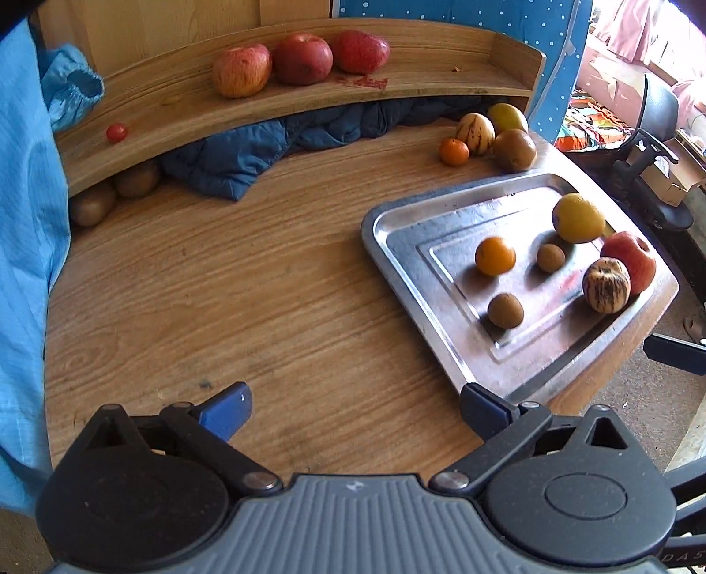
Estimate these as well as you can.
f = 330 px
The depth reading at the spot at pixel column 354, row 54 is 29.4 centimeters.
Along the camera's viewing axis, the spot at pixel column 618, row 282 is 21.0 centimeters out.
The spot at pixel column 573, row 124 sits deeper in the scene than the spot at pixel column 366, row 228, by 92.6 centimeters.
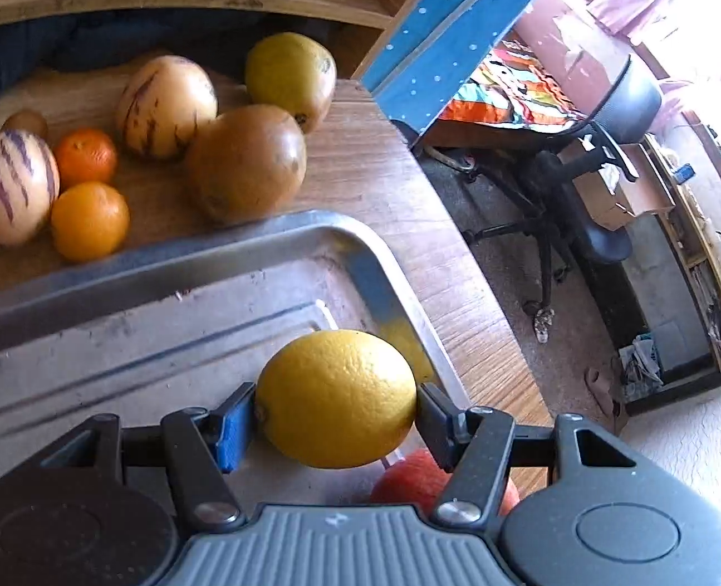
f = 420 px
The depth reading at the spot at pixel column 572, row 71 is 185.7 centimeters.
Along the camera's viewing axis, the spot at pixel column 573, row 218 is 122.8 centimeters out.
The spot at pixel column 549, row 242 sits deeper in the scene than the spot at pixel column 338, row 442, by 144.2 centimeters.
